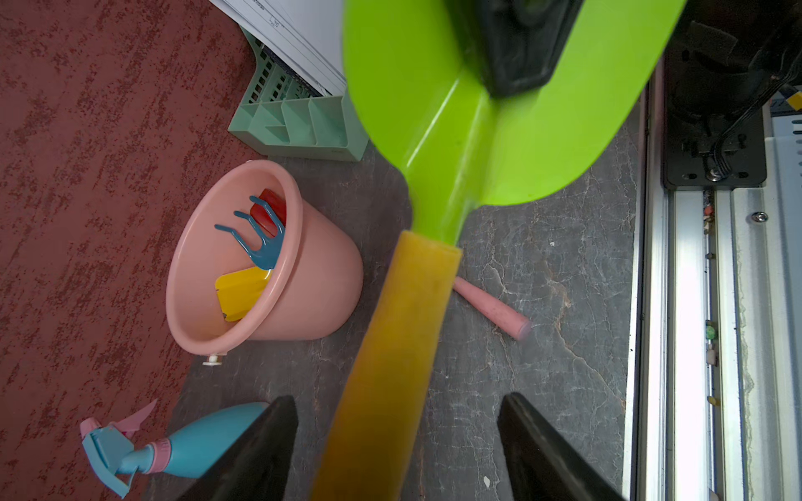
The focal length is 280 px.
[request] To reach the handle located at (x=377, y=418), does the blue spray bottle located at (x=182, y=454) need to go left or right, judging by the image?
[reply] right
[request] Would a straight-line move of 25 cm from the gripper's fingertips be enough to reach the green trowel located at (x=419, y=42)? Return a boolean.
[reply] True
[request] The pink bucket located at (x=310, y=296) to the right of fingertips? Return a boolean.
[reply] False
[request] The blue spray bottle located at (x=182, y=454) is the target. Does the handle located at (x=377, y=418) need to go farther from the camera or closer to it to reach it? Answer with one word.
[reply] farther
